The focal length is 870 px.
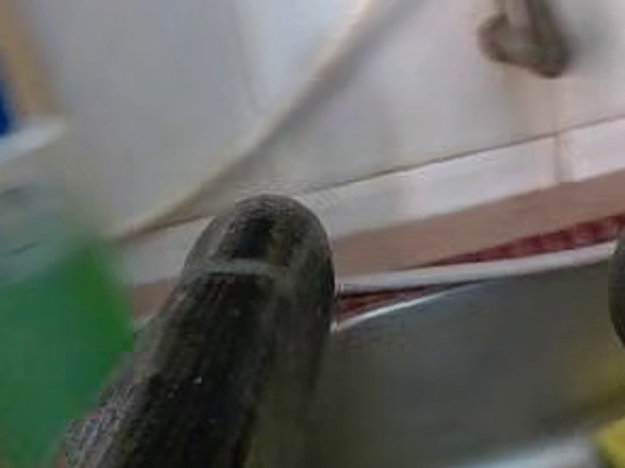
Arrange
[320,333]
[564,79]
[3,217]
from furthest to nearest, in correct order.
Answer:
[564,79], [3,217], [320,333]

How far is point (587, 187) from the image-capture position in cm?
55.6

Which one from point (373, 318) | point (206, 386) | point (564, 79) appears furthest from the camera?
point (564, 79)

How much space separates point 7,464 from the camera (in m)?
0.310

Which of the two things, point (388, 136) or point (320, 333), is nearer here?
point (320, 333)

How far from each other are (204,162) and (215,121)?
26 millimetres

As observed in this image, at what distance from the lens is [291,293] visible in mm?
82

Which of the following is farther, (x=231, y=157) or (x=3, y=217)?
(x=231, y=157)

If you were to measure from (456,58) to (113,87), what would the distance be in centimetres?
20.9

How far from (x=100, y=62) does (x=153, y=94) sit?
0.034m

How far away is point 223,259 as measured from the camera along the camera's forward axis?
85 mm

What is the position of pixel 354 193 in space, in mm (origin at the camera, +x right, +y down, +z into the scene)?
(28, -27, 556)

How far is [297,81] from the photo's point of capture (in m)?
0.520

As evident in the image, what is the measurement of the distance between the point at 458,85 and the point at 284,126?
0.372 ft

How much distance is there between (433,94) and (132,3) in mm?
189

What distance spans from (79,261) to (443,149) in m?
0.315

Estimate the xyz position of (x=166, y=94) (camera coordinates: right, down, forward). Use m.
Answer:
(-0.086, -0.084, 0.515)

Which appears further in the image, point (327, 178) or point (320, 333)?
point (327, 178)

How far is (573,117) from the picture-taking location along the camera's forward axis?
555 millimetres

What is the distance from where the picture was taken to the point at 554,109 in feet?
1.806

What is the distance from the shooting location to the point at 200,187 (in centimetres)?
53.7

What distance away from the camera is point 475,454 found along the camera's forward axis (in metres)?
0.533

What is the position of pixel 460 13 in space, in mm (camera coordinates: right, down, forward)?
(92, -138, 516)
